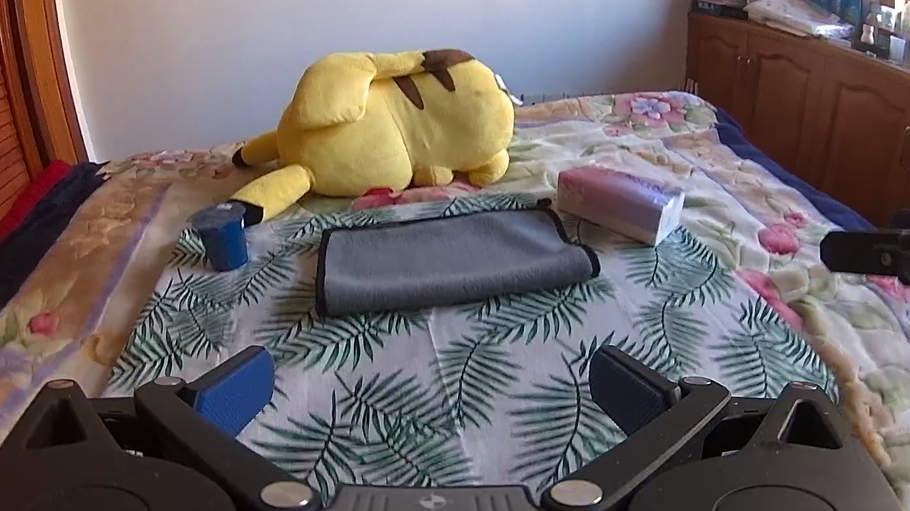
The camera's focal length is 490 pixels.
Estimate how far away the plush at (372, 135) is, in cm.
76.9
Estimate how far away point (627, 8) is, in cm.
165.3
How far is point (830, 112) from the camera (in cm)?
106.7
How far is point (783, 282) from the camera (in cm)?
49.9
